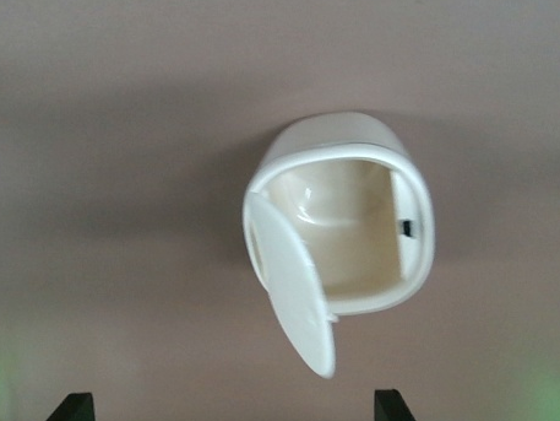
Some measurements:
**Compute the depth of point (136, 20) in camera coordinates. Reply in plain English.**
Close to 16.1 inches.

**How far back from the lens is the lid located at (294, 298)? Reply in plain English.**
13.7 inches.

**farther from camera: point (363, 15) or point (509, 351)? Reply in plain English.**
The farther one is point (509, 351).

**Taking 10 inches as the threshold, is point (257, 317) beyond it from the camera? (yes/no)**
Yes.

